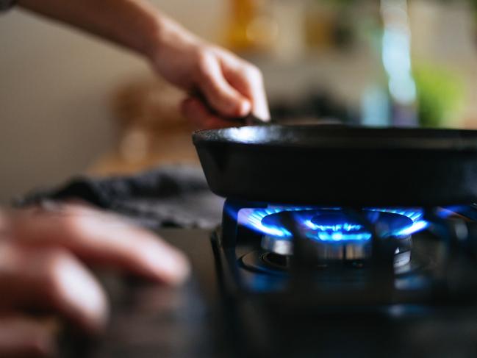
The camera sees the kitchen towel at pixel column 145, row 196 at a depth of 114.7 cm.
